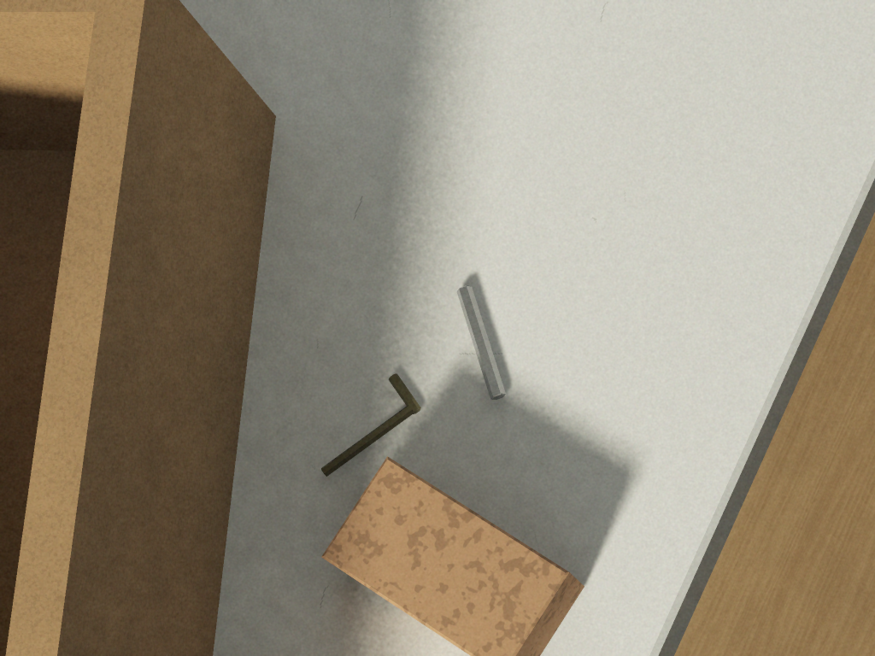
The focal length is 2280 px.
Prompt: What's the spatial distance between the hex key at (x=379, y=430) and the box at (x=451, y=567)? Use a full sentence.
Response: The 3D distance between the hex key at (x=379, y=430) and the box at (x=451, y=567) comes to 2.4 inches.

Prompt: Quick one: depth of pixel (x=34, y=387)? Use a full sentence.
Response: Pixel (x=34, y=387) appears at a camera distance of 28.6 inches.

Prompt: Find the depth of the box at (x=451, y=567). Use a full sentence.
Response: Seen from the camera, the box at (x=451, y=567) lies at a depth of 25.8 inches.

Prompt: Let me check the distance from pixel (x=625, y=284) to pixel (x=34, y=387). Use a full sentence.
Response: The Euclidean distance from pixel (x=625, y=284) to pixel (x=34, y=387) measures 7.5 inches.

